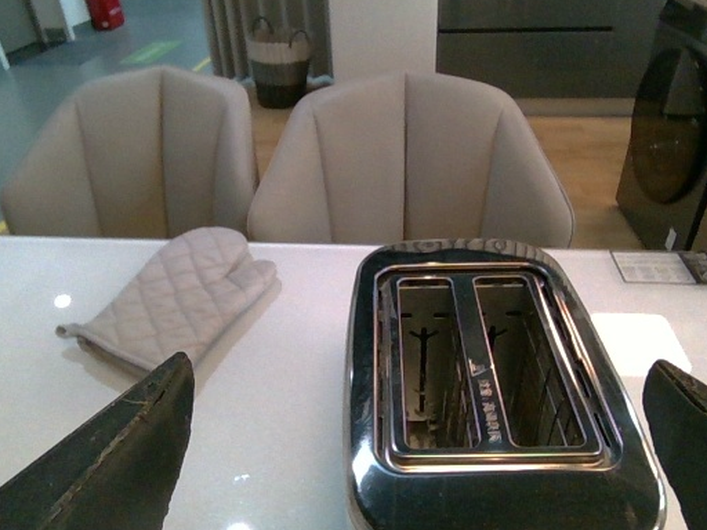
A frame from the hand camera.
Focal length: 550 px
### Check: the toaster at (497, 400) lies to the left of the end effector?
no

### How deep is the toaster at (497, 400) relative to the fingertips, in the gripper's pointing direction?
Estimated 14.0 cm.

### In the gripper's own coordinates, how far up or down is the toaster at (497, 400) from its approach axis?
Move 14.6 cm down.

